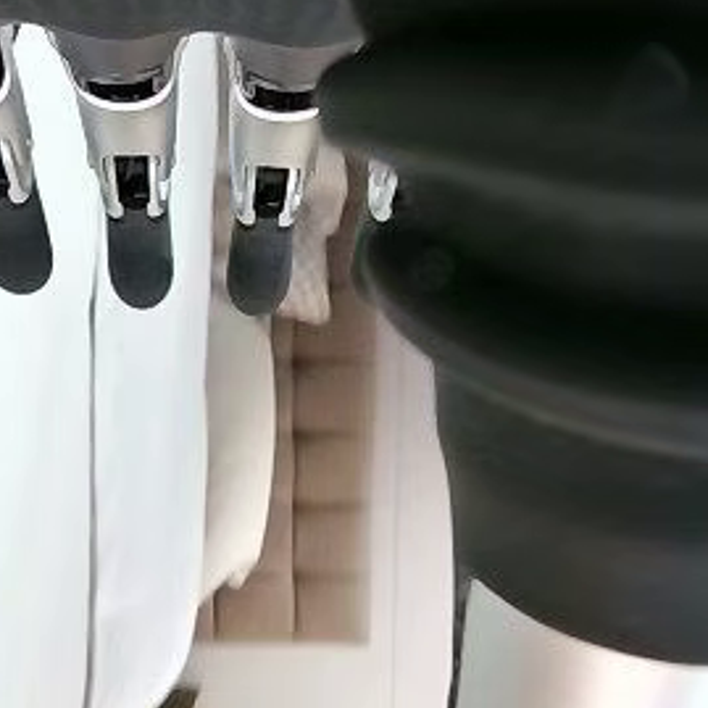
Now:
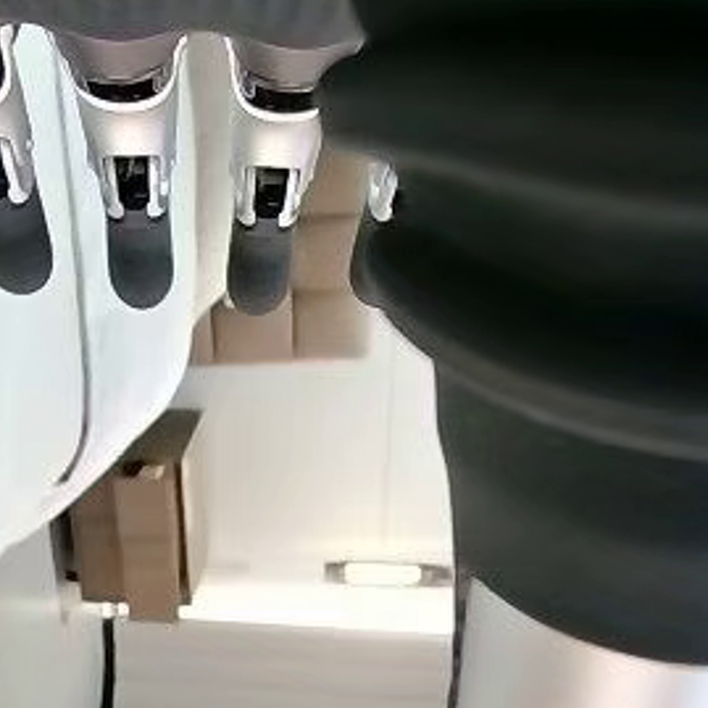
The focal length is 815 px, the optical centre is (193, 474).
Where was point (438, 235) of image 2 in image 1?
on the gripper
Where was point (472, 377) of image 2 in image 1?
on the gripper
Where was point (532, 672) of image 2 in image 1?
on the gripper
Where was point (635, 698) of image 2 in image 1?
on the gripper
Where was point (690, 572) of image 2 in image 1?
on the gripper
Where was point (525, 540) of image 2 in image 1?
on the gripper
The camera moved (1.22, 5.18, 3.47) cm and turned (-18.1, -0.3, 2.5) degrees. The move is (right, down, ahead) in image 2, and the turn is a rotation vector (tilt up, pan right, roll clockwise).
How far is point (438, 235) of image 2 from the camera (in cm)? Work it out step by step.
In image 1: it moves with the camera, so can't triangulate
Estimated depth ≈ 6.0 cm
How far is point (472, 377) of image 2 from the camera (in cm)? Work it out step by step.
In image 1: it moves with the camera, so can't triangulate
Estimated depth ≈ 5.7 cm
